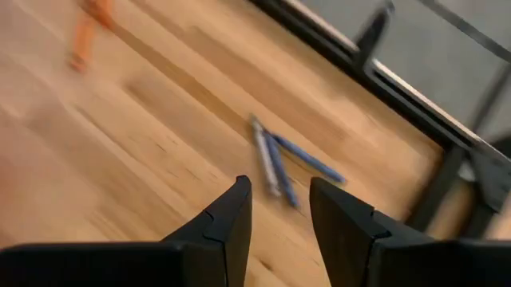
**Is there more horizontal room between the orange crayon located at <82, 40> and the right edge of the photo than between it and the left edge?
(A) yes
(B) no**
A

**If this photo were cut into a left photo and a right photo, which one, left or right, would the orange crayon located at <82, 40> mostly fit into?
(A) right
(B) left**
B

